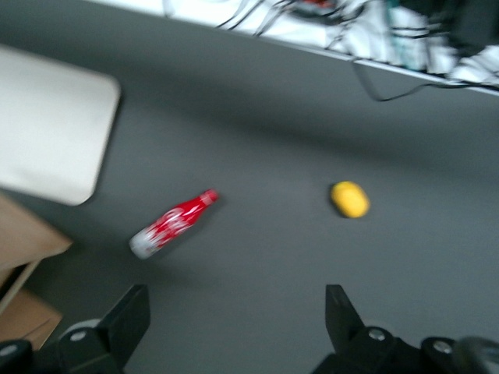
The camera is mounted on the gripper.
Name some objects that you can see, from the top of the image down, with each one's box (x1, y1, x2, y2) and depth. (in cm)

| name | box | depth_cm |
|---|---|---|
| black cable | [253, 0, 296, 37] | 63.1 |
| black cable | [325, 2, 384, 56] | 63.8 |
| black cable | [424, 30, 434, 72] | 64.5 |
| black cable | [351, 58, 496, 102] | 64.2 |
| yellow lemon | [331, 181, 370, 218] | 59.9 |
| red soda bottle | [129, 189, 218, 259] | 58.6 |
| cardboard box | [0, 289, 62, 350] | 58.1 |

